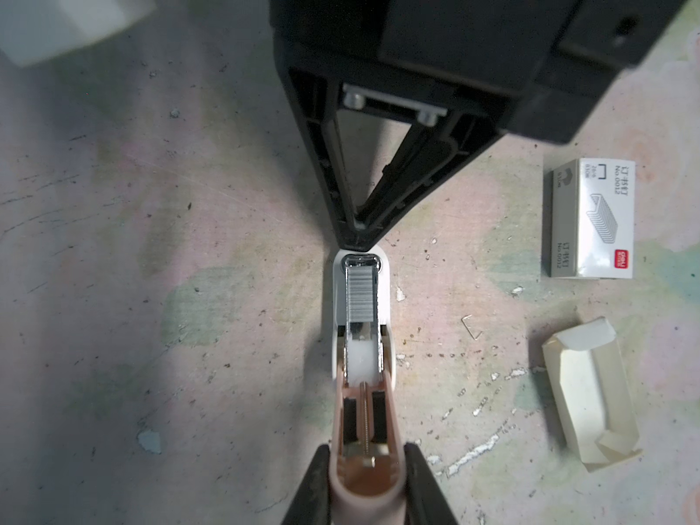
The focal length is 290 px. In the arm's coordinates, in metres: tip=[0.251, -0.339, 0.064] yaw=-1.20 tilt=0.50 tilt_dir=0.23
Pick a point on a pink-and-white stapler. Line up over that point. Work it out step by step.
Pink-and-white stapler: pixel (363, 346)
Going straight down, the gripper lands at: (363, 456)
Gap right in the image ~ 0.002 m
Gap up in the image ~ 0.026 m
Image right, in the arm's axes = (cos(yaw), sin(yaw)) = (cos(-1.20), sin(-1.20)) = (0.362, -0.932)
Image up, in the arm's axes = (-sin(yaw), cos(yaw)) = (0.932, 0.362)
Move = gap right * image right + gap up * image up = 0.002 * (0.362, -0.932) + 0.026 * (0.932, 0.362) = (0.025, 0.008) m
Goal = tip + move = (0.251, -0.339) + (0.025, 0.008) = (0.276, -0.331) m
Length of the move = sqrt(0.025**2 + 0.008**2) = 0.026 m
Lined up before moving (within 0.02 m)? 0.026 >= 0.02, so no
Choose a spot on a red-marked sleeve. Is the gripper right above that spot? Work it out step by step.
Red-marked sleeve: pixel (594, 218)
Going straight down, the gripper lands at: (363, 456)
Gap right in the image ~ 0.114 m
Gap up in the image ~ 0.081 m
Image right, in the arm's axes = (cos(yaw), sin(yaw)) = (cos(-1.20), sin(-1.20)) = (0.362, -0.932)
Image up, in the arm's axes = (-sin(yaw), cos(yaw)) = (0.932, 0.362)
Move = gap right * image right + gap up * image up = 0.114 * (0.362, -0.932) + 0.081 * (0.932, 0.362) = (0.117, -0.077) m
Goal = tip + move = (0.251, -0.339) + (0.117, -0.077) = (0.368, -0.416) m
Length of the move = sqrt(0.117**2 + (-0.077)**2) = 0.140 m
Lined up (within 0.02 m)? 0.140 >= 0.02, so no
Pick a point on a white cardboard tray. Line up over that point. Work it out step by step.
White cardboard tray: pixel (590, 395)
Going straight down, the gripper lands at: (363, 456)
Gap right in the image ~ 0.127 m
Gap up in the image ~ -0.003 m
Image right, in the arm's axes = (cos(yaw), sin(yaw)) = (cos(-1.20), sin(-1.20)) = (0.362, -0.932)
Image up, in the arm's axes = (-sin(yaw), cos(yaw)) = (0.932, 0.362)
Move = gap right * image right + gap up * image up = 0.127 * (0.362, -0.932) + (-0.003) * (0.932, 0.362) = (0.043, -0.119) m
Goal = tip + move = (0.251, -0.339) + (0.043, -0.119) = (0.294, -0.458) m
Length of the move = sqrt(0.043**2 + (-0.119)**2) = 0.127 m
Lined up before moving (within 0.02 m)? 0.127 >= 0.02, so no
